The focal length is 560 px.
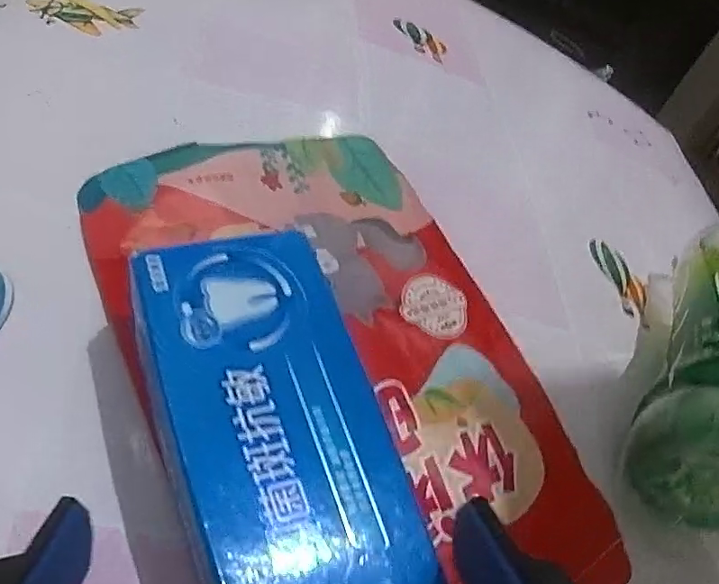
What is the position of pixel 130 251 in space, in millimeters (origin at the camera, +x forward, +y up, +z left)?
(164, 14, 71)

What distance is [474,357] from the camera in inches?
7.65

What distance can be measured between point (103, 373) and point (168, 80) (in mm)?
154

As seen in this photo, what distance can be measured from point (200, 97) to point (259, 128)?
0.031 m

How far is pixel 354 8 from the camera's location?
14.36 inches

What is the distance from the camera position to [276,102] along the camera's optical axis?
25.1 cm

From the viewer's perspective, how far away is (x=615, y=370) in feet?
0.762

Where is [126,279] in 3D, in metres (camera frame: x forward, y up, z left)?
(0.158, 0.005, 0.070)

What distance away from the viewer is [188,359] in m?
0.108

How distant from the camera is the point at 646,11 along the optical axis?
124.7cm

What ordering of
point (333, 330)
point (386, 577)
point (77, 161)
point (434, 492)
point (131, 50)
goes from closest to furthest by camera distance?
point (386, 577), point (333, 330), point (434, 492), point (77, 161), point (131, 50)

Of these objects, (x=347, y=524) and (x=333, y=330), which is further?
(x=333, y=330)

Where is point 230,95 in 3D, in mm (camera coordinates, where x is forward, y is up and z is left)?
(241, 92, 56)

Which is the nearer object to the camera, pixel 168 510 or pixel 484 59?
pixel 168 510

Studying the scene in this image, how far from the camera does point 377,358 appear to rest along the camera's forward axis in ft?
0.575

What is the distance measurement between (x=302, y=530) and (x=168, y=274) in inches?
2.48

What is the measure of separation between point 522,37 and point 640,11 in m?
1.135

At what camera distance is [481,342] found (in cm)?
20.1

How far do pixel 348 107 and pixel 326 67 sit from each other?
0.128 feet

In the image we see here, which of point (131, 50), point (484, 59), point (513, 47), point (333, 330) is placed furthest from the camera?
point (513, 47)

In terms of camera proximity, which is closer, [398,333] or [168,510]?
[168,510]

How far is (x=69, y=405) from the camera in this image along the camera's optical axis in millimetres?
131

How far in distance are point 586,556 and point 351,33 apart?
1.035 ft
